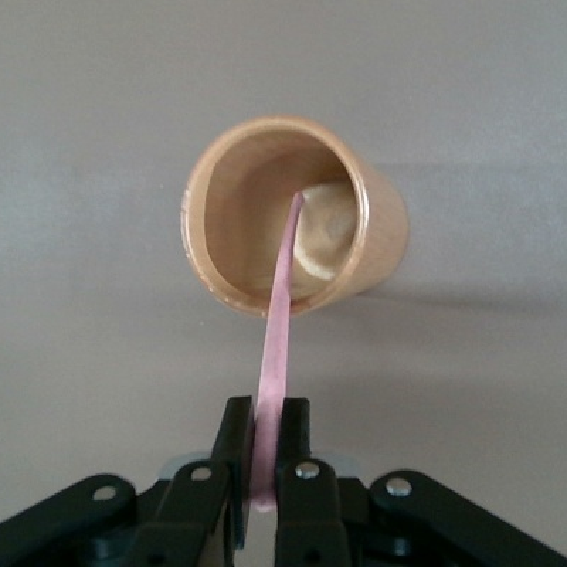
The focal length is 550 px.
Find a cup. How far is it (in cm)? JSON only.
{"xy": [245, 180], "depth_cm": 26.1}
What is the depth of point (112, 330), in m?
0.39
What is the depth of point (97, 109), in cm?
40.0
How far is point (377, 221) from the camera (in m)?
0.23
